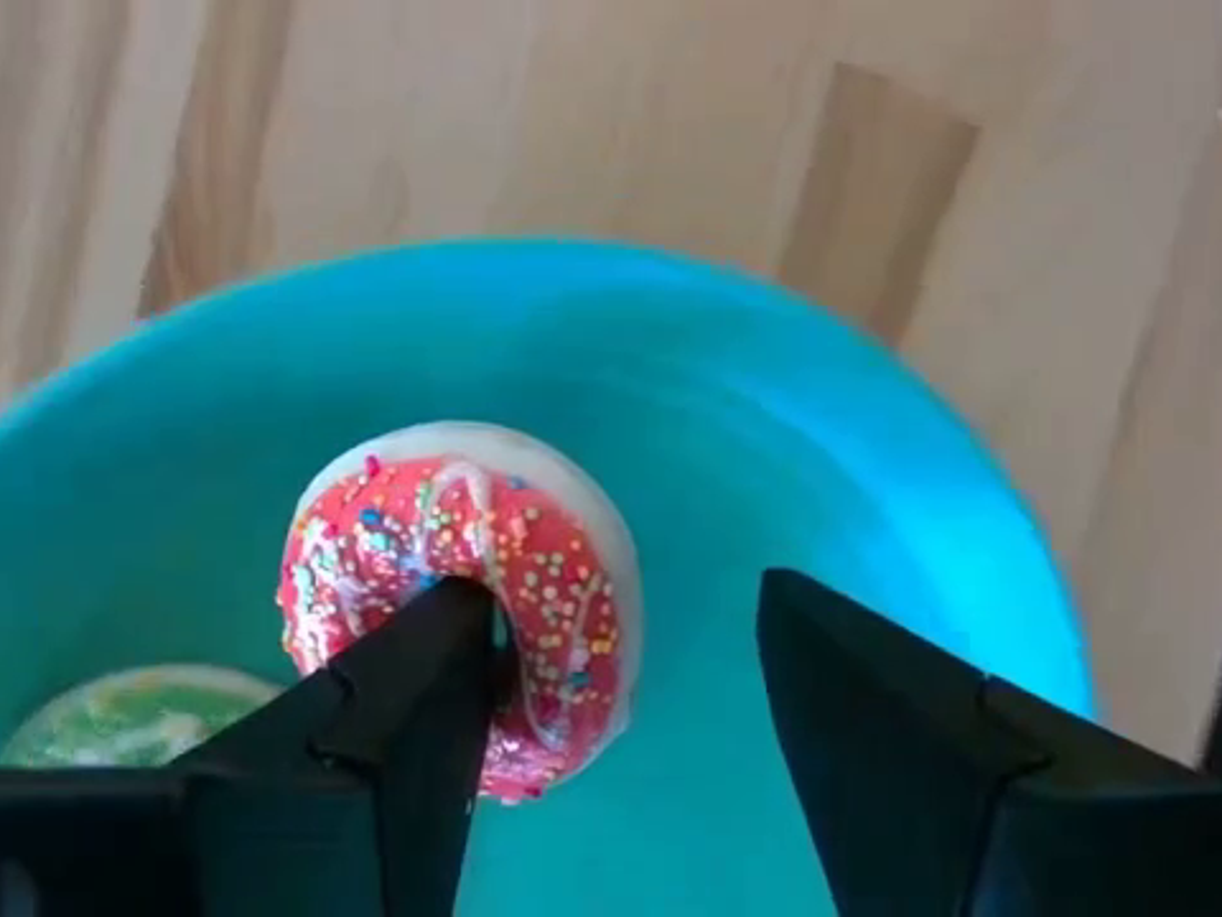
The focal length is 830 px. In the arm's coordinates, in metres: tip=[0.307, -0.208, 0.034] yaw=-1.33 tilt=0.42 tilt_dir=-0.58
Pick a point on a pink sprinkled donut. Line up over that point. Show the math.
Pink sprinkled donut: pixel (558, 592)
Spot straight below the gripper: (645, 610)
Gap right in the image ~ -0.015 m
Gap up in the image ~ 0.006 m
Image right, in the arm's axes = (cos(yaw), sin(yaw)) = (cos(-1.33), sin(-1.33)) = (0.238, -0.971)
Image up, in the arm's axes = (-sin(yaw), cos(yaw)) = (0.971, 0.238)
Move = gap right * image right + gap up * image up = -0.015 * (0.238, -0.971) + 0.006 * (0.971, 0.238) = (0.002, 0.016) m
Goal = tip + move = (0.307, -0.208) + (0.002, 0.016) = (0.309, -0.192) m
Length of the move = sqrt(0.002**2 + 0.016**2) = 0.016 m
Lined up to begin with (within 0.02 m)? 0.016 < 0.02, so yes
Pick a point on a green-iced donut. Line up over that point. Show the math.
Green-iced donut: pixel (138, 714)
Spot straight below the gripper: (645, 610)
Gap right in the image ~ -0.064 m
Gap up in the image ~ -0.012 m
Image right, in the arm's axes = (cos(yaw), sin(yaw)) = (cos(-1.33), sin(-1.33)) = (0.238, -0.971)
Image up, in the arm's axes = (-sin(yaw), cos(yaw)) = (0.971, 0.238)
Move = gap right * image right + gap up * image up = -0.064 * (0.238, -0.971) + (-0.012) * (0.971, 0.238) = (-0.027, 0.059) m
Goal = tip + move = (0.307, -0.208) + (-0.027, 0.059) = (0.280, -0.149) m
Length of the move = sqrt((-0.027)**2 + 0.059**2) = 0.065 m
Lined up to begin with (within 0.02 m)? 0.065 >= 0.02, so no
